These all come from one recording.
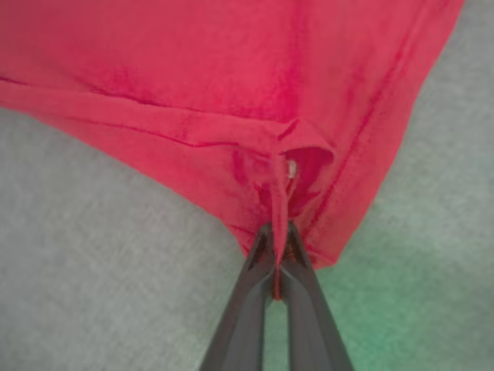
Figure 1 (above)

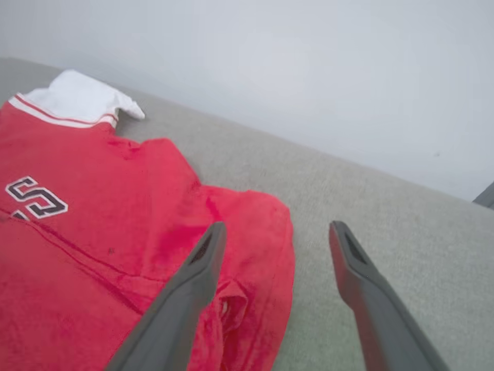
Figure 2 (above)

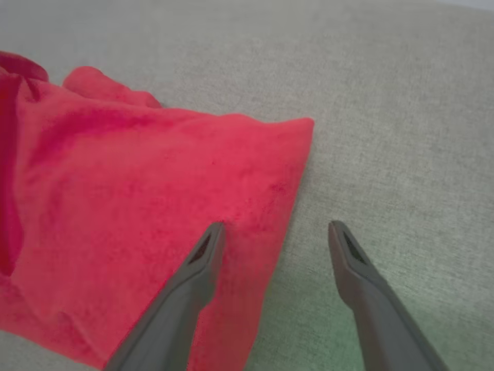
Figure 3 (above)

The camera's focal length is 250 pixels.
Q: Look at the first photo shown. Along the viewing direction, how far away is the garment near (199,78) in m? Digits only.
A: 0.11
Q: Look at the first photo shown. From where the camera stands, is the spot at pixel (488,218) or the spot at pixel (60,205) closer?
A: spot at pixel (488,218)
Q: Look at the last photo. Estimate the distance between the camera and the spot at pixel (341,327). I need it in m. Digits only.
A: 0.12
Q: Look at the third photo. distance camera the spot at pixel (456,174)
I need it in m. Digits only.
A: 0.14
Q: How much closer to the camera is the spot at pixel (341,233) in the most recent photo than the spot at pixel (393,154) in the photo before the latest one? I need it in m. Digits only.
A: 0.33
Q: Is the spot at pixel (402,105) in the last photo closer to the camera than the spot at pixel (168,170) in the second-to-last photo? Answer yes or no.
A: yes
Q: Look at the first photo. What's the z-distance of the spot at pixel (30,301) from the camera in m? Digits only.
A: 0.12
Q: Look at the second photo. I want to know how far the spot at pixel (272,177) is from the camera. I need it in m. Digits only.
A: 0.27
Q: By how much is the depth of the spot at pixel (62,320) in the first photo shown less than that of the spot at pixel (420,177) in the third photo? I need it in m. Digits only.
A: 0.02
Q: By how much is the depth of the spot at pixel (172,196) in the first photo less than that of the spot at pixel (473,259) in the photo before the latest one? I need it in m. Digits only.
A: 0.10
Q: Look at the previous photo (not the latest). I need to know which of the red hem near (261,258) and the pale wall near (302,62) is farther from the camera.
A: pale wall
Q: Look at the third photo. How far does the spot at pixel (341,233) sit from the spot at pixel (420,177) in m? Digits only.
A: 0.08
